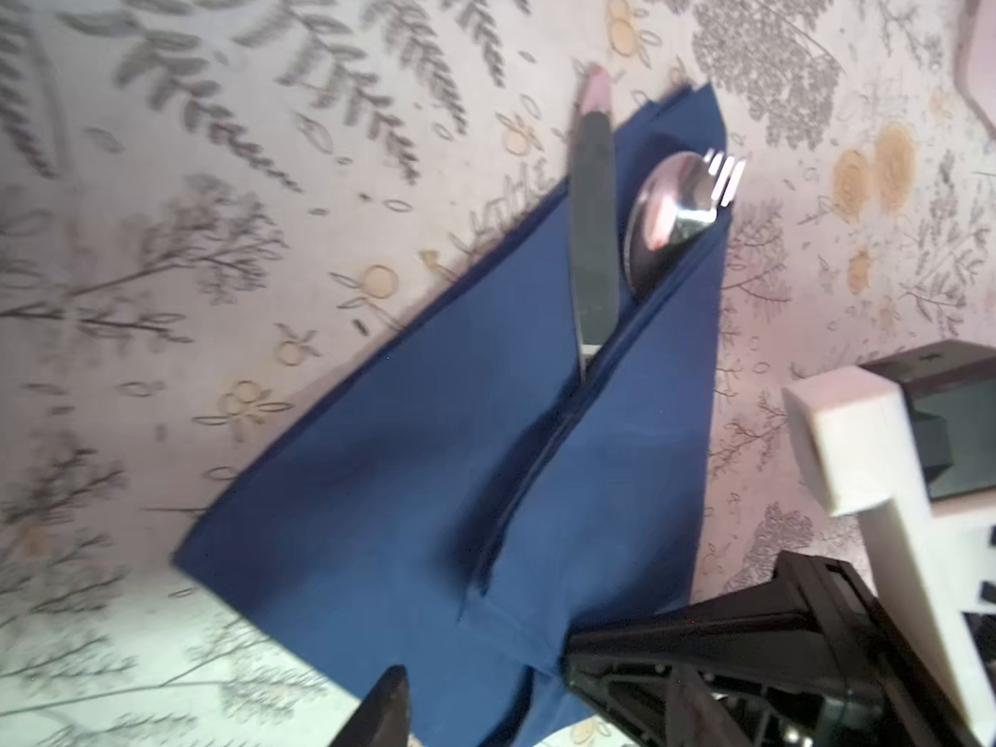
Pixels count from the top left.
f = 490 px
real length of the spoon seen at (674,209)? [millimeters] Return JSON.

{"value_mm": 41}

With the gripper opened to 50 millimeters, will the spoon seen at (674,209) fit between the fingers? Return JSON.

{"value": true}

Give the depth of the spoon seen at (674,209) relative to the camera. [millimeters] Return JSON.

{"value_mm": 162}

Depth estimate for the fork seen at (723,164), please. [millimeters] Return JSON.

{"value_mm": 169}

